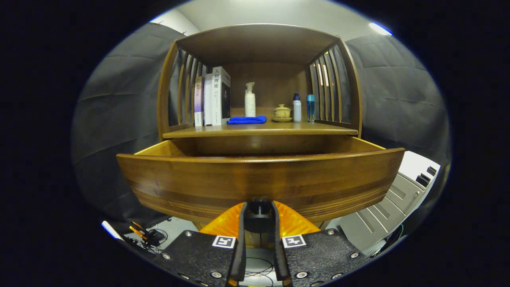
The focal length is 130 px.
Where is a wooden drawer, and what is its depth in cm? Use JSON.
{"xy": [259, 177], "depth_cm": 13.9}
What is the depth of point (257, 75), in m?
0.548
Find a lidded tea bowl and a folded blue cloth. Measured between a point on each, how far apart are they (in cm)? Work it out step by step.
Lidded tea bowl: at (282, 113), depth ≈ 49.0 cm
Folded blue cloth: at (247, 119), depth ≈ 47.1 cm
Difference across the image ≈ 14.0 cm
Depth difference = 49.0 - 47.1 = 1.9 cm
Straight-line distance = sqrt(difference across the image^2 + depth difference^2) = sqrt(14.0^2 + 1.9^2) = 14.1 cm
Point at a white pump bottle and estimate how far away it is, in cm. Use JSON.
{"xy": [250, 100], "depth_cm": 48.8}
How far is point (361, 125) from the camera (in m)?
0.257
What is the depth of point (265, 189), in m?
0.145
